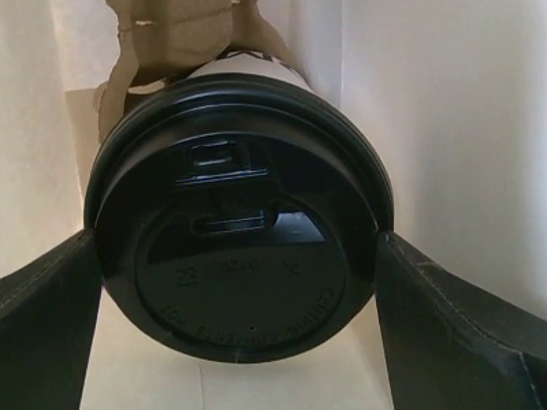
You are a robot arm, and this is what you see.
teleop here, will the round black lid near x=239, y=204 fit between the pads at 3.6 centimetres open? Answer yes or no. no
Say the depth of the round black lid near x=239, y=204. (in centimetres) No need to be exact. 13 centimetres
